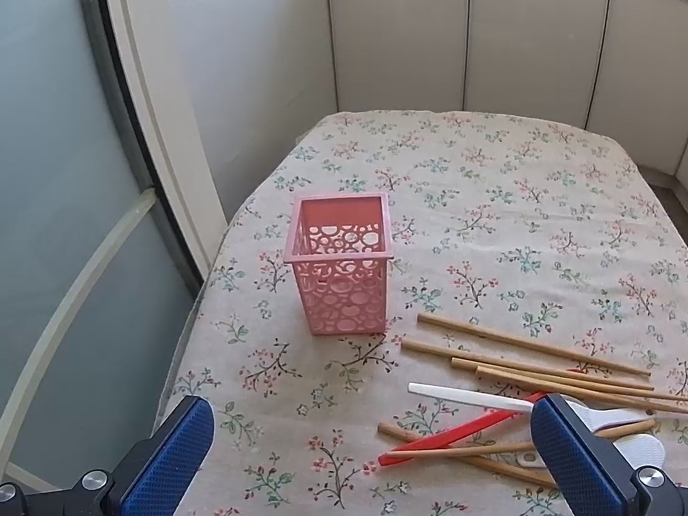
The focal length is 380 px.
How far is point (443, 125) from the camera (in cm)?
62.4
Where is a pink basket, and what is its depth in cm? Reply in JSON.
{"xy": [343, 285], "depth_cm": 29.1}
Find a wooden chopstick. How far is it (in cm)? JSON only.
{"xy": [425, 318], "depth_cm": 34.8}
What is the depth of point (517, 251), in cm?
40.9
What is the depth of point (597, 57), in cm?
82.1
